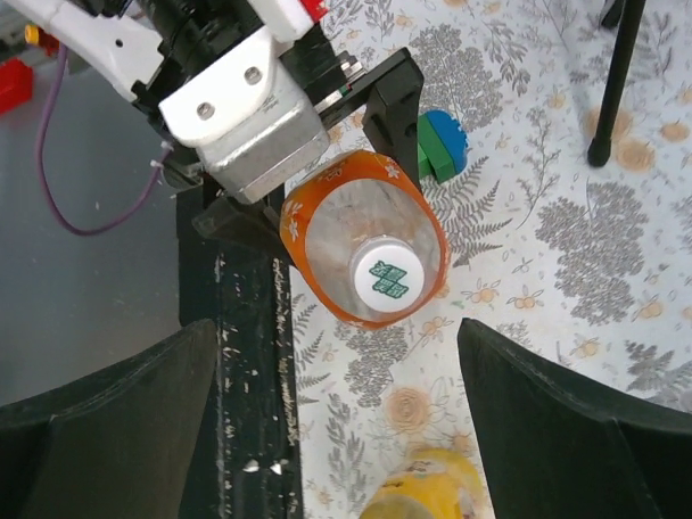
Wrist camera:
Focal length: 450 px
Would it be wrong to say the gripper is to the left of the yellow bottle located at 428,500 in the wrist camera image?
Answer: no
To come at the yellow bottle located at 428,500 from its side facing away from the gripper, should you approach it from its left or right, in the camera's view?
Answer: right
